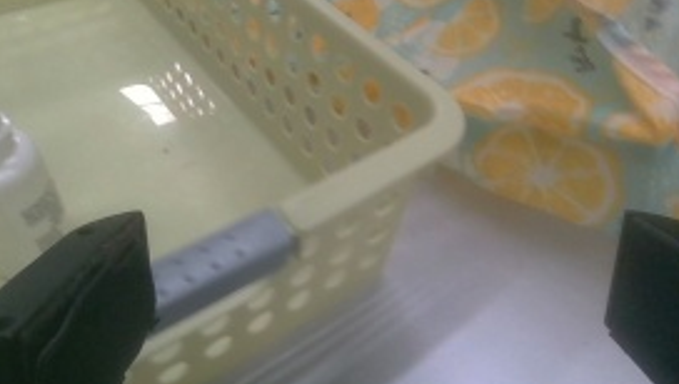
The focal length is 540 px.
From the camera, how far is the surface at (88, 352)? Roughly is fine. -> Close to 70 mm.
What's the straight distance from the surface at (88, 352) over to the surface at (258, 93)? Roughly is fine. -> I'd say 191 mm.
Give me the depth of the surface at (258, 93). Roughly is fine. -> The depth is 250 mm.
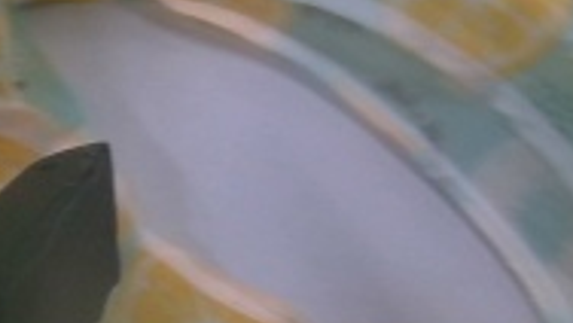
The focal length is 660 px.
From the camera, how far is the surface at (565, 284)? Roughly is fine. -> Close to 157 mm.
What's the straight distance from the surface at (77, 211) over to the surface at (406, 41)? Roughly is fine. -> I'd say 132 mm.
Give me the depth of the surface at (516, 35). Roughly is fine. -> The depth is 175 mm.
